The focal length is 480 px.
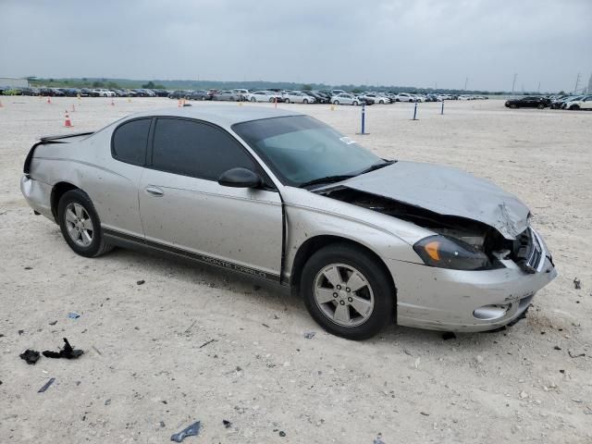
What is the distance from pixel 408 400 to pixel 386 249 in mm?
940

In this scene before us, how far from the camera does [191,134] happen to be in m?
4.15

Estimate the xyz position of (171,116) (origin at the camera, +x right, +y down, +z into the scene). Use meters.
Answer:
(-1.14, -0.97, 4.38)

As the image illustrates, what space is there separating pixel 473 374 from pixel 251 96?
52977 mm

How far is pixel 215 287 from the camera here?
4.41 metres

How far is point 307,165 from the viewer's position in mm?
3918

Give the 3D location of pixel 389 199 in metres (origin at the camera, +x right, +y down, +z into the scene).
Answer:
(0.66, -0.16, 3.38)

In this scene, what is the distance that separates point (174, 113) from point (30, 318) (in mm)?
2119

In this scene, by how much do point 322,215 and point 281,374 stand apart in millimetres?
1109

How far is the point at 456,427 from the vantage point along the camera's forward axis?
8.70 ft

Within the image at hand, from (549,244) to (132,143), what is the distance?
15.2 ft

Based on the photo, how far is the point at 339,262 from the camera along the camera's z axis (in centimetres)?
336

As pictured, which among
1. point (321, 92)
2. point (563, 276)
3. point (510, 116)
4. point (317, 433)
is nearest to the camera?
point (317, 433)

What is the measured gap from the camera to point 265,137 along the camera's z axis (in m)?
3.96

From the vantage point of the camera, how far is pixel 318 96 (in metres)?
52.4

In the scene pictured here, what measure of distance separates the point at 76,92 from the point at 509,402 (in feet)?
246

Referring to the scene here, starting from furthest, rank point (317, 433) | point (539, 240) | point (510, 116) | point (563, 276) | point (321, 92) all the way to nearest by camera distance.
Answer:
point (321, 92) → point (510, 116) → point (563, 276) → point (539, 240) → point (317, 433)

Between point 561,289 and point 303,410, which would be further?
point 561,289

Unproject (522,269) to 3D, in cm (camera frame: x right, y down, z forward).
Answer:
(153, 32, 323)

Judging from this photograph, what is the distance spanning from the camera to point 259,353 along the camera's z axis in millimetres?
3361

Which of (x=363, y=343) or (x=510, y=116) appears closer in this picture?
(x=363, y=343)

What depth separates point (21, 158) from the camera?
1084cm

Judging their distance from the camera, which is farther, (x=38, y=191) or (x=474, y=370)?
(x=38, y=191)
